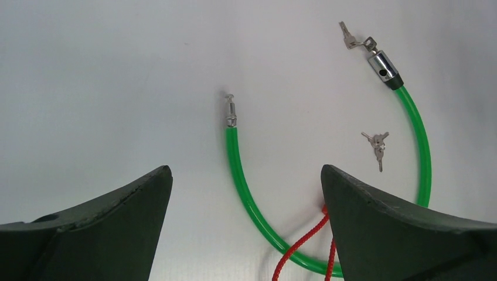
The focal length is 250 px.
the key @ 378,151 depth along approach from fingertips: 0.12 m
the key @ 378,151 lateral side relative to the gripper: right
